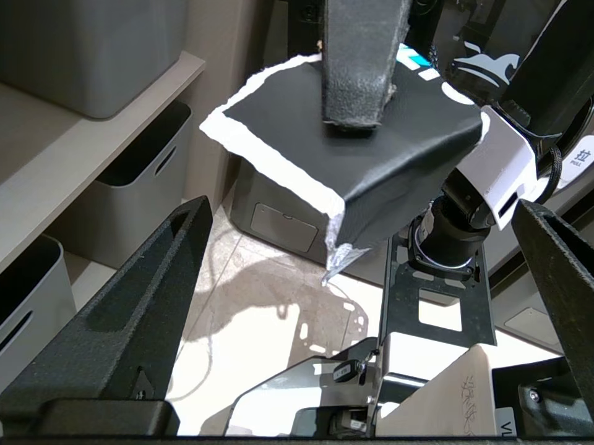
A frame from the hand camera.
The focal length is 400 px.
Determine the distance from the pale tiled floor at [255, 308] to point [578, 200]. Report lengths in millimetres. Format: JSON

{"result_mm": 757}

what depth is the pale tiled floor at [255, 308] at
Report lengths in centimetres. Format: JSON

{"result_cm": 102.2}

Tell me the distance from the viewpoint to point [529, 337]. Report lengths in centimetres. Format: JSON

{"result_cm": 109.7}

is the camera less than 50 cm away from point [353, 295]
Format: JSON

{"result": false}

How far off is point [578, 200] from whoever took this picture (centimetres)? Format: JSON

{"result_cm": 76.3}

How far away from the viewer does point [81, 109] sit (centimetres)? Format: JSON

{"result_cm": 61.2}

